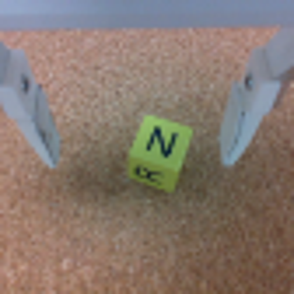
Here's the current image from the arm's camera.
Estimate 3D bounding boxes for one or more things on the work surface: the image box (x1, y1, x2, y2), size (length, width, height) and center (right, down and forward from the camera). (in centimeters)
1. yellow letter cube: [130, 116, 192, 192], [3.8, 3.7, 3.4], [0.9, 0.6, 26.1] cm

